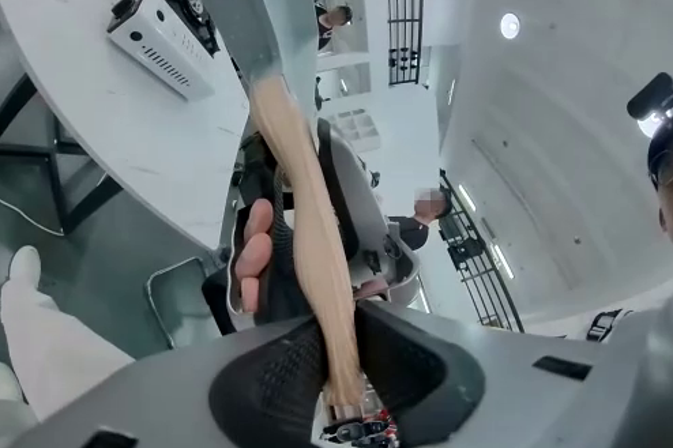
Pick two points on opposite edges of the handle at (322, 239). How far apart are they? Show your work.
Real span ~ 2.3 cm
Opposite edges: (293, 248), (340, 235)
Apparent span = sqrt((340 - 293)**2 + (248 - 235)**2) = 49 px
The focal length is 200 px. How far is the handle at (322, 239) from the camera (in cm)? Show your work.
Distance = focal length * real span / apparent span = 200 * 2.3 / 49 = 9.4 cm
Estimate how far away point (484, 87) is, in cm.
433.4
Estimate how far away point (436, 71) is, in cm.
460.0
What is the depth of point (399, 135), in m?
3.494
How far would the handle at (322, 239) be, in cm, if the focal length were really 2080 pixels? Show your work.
Distance = focal length * real span / apparent span = 2080 * 2.3 / 49 = 97.6 cm
